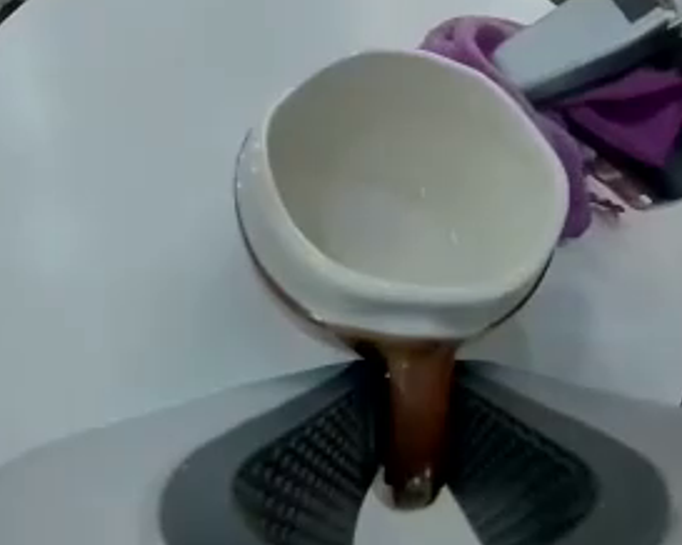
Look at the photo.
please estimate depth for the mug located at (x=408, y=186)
0.124 m

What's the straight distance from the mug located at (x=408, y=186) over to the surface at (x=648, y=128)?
0.117 m

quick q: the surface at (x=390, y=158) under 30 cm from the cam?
Yes

